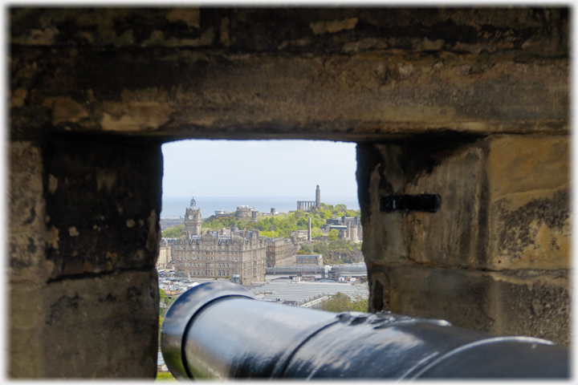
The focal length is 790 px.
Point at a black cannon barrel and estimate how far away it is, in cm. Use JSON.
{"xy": [334, 342], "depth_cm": 189.5}
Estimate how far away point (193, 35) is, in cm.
238.9
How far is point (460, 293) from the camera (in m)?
2.597
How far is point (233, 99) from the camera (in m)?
2.395
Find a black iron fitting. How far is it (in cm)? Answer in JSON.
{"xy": [410, 203], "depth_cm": 274.5}
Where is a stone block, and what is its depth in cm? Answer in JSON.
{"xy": [481, 298], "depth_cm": 254.7}
